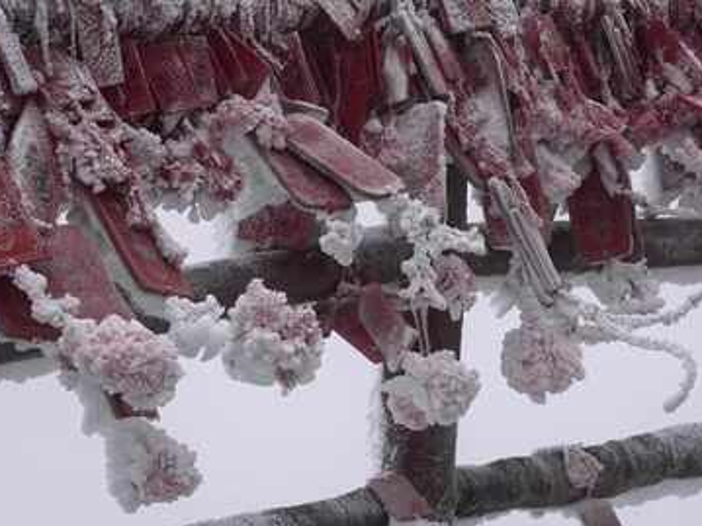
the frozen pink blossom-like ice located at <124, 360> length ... 0.1 m
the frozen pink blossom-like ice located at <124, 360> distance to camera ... 1.5 m
